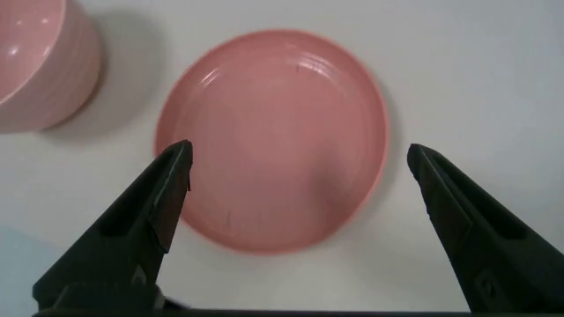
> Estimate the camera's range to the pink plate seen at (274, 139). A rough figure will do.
Around 25 cm
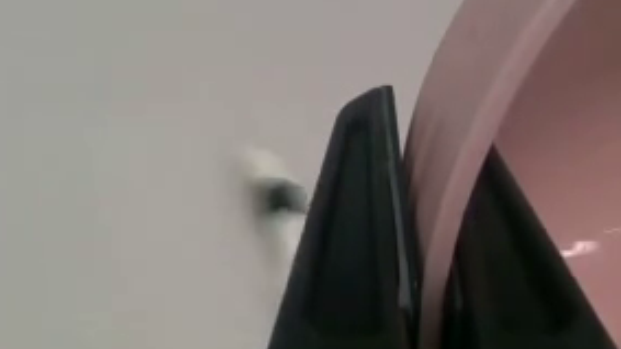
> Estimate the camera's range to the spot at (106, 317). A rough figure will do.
Around 36 cm
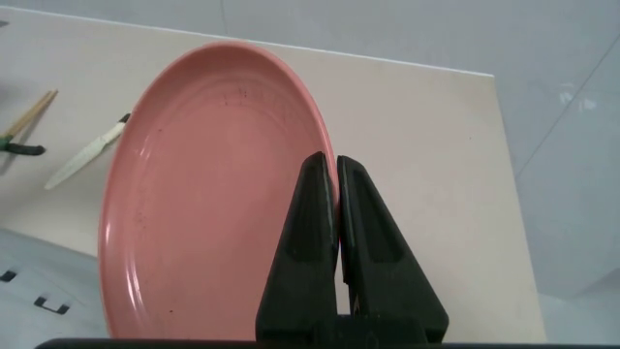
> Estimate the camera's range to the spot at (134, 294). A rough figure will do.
Around 19 cm
